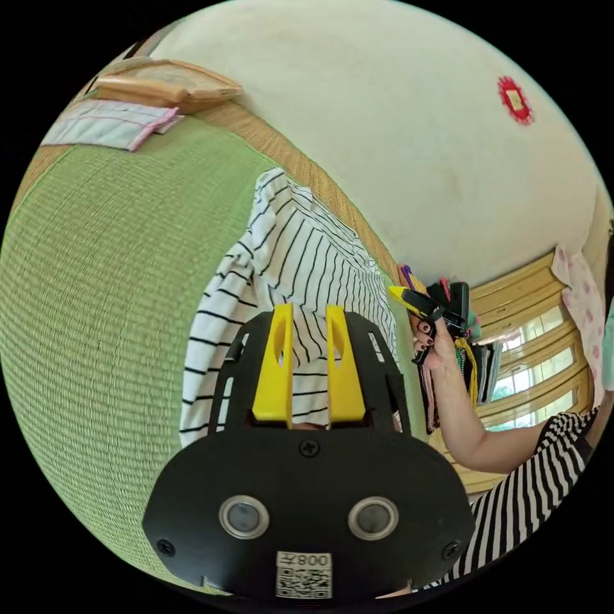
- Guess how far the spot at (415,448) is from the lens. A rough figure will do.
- Roughly 0.04 meters.
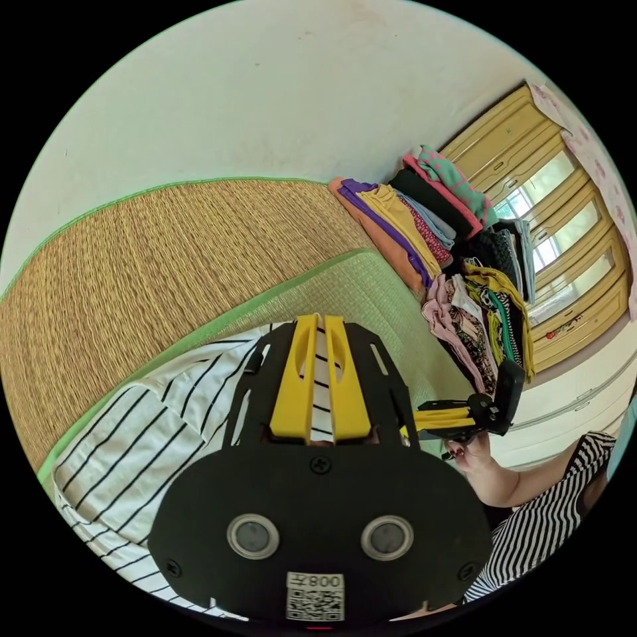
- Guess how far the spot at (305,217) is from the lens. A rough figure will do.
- Roughly 0.44 meters.
